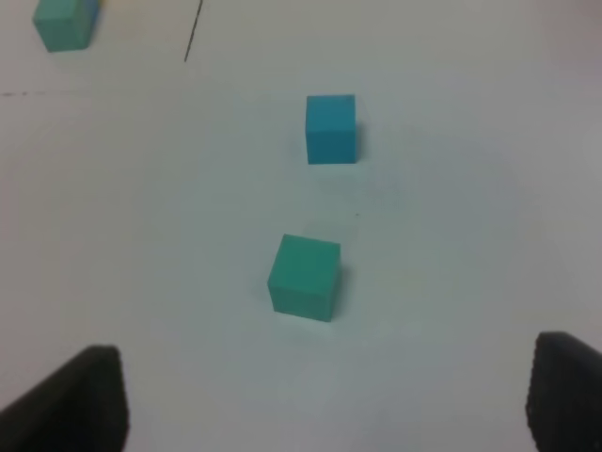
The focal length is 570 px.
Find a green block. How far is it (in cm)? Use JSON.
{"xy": [61, 21], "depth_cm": 56.5}
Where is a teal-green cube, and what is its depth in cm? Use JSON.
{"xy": [302, 282], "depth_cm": 36.3}
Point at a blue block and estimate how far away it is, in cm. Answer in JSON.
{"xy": [331, 138], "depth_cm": 45.7}
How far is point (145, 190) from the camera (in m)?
0.472
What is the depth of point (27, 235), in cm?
44.8
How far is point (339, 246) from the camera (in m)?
0.376
